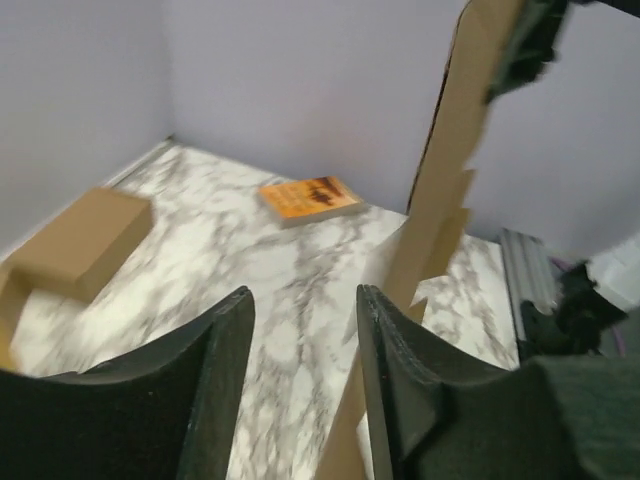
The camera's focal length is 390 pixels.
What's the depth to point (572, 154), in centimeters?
70.0 cm

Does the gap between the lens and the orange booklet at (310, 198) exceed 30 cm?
yes

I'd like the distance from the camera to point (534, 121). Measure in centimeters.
68.2 cm

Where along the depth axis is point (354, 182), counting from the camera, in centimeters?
83.7 cm

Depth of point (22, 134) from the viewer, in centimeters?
51.2 cm

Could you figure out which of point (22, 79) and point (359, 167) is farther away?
point (359, 167)

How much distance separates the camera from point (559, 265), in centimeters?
77.3 cm

